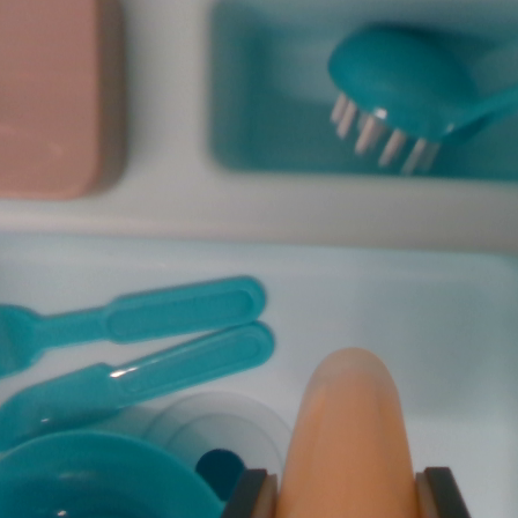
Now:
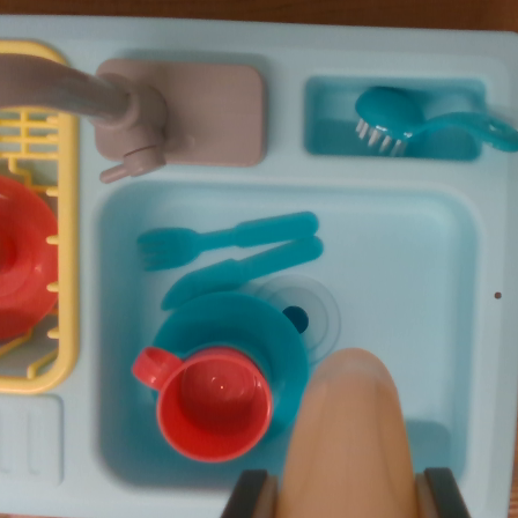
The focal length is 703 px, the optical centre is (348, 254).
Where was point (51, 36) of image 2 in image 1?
out of view
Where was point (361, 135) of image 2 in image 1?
[341, 130]
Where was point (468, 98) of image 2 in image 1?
out of view
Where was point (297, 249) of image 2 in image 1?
[226, 346]
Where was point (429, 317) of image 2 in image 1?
[476, 474]
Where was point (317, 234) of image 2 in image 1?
[263, 318]
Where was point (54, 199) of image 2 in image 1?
out of view
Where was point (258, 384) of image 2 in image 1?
out of view
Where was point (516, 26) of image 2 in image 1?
out of view
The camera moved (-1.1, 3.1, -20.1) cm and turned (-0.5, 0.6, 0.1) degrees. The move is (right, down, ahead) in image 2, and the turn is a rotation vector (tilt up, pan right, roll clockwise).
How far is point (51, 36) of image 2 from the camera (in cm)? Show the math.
Same point in image 1: out of view, so can't triangulate
Estimated depth ≈ 36.0 cm
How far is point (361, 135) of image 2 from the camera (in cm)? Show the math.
Same point in image 1: (341, 130)
Lens distortion: small
Without the rotation = (341, 130) rotated by (0.5, -0.6, -0.1) degrees = (333, 124)
Shift in x = 333 − 361 = -28 px
Pixels from centre = 333 − 348 = -15 px
Depth = (focal length × move right − pixels from centre × move ahead) ÷ shift = (703 × (-1.1) − (-15) × (-20.1)) ÷ (-28) = (-773.3 − 301.5) ÷ (-28) = -1074.8 ÷ (-28) = 38.4 cm
